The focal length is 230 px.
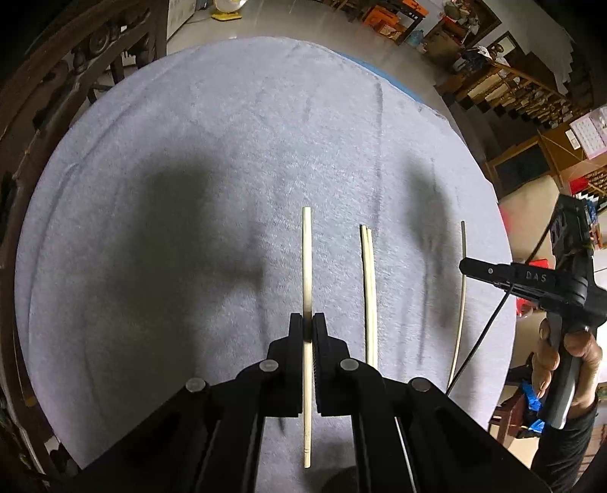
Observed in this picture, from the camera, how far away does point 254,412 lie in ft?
0.18

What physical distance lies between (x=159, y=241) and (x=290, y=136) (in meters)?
0.17

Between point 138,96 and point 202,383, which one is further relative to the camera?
point 138,96

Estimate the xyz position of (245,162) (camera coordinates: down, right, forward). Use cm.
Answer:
(-9.2, -5.4, 20.0)

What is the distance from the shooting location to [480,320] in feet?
1.10

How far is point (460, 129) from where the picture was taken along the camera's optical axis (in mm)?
2047

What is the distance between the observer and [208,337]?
15.8 centimetres

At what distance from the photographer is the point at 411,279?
0.871 ft

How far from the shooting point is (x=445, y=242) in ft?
1.02

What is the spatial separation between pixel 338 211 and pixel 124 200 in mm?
205

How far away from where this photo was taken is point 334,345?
0.302 feet

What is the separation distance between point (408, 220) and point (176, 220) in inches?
10.43

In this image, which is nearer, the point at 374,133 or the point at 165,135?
the point at 165,135

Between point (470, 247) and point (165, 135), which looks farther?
point (470, 247)

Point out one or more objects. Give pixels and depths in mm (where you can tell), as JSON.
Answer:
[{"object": "pale chopstick", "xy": [307, 266]}, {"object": "grey cloth-covered round table", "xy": [190, 152], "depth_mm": 179}, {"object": "dark carved wooden chair", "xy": [57, 87]}, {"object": "stair rail", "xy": [512, 87]}]

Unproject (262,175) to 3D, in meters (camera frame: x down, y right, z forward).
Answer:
(-0.079, -0.037, 0.204)

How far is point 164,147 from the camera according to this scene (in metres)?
0.17

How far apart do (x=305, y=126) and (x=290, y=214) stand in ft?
0.39
